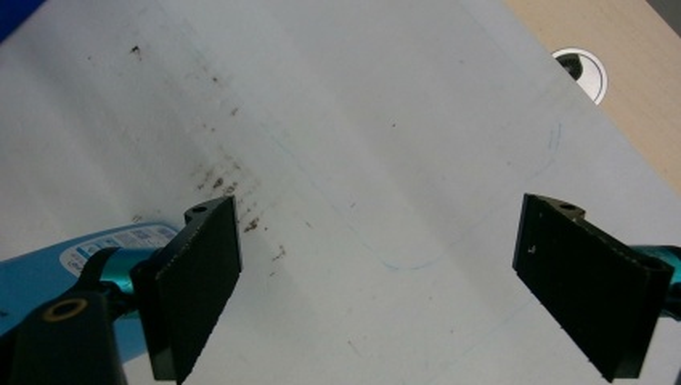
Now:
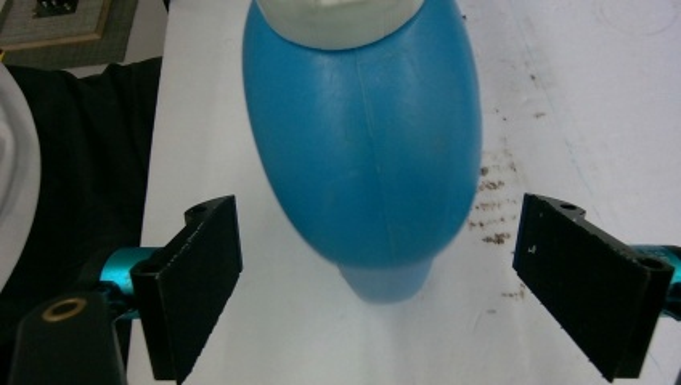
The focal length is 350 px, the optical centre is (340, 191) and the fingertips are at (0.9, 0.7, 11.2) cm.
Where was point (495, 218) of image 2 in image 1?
[244, 211]
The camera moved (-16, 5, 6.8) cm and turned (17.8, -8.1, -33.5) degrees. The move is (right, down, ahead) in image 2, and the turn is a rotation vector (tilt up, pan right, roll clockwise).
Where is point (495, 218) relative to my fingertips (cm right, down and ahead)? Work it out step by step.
In image 1: (244, 211)
Lens distortion: small
With the camera's turn undone = (244, 211) rotated by (-17.8, 8.1, 33.5) degrees = (264, 272)
Shift in x = 264 - 495 = -231 px
Pixels from centre = 264 - 340 = -76 px
Depth = (focal length · move right - pixels from centre · move ahead) / shift = (350 · (-16) - (-76) · 6.8) / (-231) = (-5600 - (-516.8)) / (-231) = -5083.2 / (-231) = 22.0 cm
Right of the camera = (x - centre x) · depth / focal length = (495 - 340) · 22.0 / 350 = 9.7 cm
Down from the camera = (y - centre y) · depth / focal length = (218 - 191) · 22.0 / 350 = 1.7 cm
Offset = (right, down, depth) - fingertips = (9.7, 1.7, 22.0) - (0.9, 0.7, 11.2) = (8.8, 1.0, 10.8) cm
Between the fingers? no
